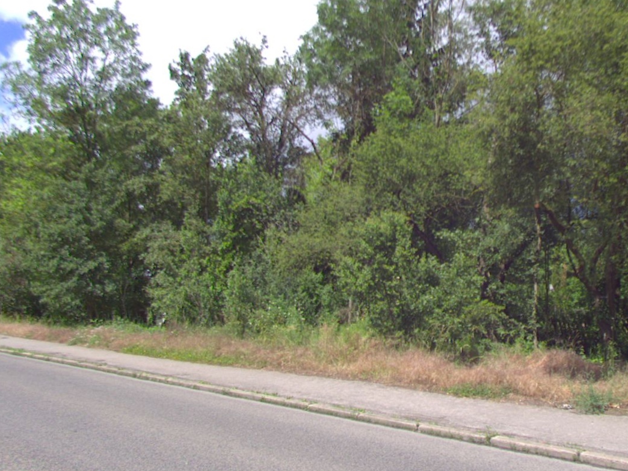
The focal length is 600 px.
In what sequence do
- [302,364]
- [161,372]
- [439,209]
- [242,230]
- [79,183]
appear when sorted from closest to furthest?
[302,364], [161,372], [439,209], [242,230], [79,183]

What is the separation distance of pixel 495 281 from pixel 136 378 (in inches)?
317

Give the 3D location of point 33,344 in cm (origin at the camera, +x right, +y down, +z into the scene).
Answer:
(-892, 347, 2057)

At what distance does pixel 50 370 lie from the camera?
1370cm

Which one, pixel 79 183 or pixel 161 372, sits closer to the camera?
pixel 161 372

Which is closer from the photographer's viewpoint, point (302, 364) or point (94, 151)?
point (302, 364)

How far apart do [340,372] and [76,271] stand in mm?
17728

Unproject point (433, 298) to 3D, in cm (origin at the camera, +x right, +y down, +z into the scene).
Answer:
(232, 119, 1136)

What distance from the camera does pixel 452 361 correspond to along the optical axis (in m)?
10.5

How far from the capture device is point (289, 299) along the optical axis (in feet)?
58.9

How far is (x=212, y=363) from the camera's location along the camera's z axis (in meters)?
13.6

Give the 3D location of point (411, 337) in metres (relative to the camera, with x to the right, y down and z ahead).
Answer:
(1.86, 1.90, 11.24)

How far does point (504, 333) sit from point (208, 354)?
6942mm

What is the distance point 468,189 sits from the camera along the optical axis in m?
16.5

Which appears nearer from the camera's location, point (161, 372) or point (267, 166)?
point (161, 372)

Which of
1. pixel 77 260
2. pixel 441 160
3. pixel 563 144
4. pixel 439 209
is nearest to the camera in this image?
pixel 563 144

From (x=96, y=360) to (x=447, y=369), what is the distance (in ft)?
31.4

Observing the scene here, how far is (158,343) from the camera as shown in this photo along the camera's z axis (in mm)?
16403

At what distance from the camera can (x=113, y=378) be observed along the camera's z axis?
12120 millimetres

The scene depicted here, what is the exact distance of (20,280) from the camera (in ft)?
99.8

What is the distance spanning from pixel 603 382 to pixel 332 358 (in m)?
5.40

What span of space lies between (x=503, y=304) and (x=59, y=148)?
23.1 metres

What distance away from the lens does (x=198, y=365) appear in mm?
13547
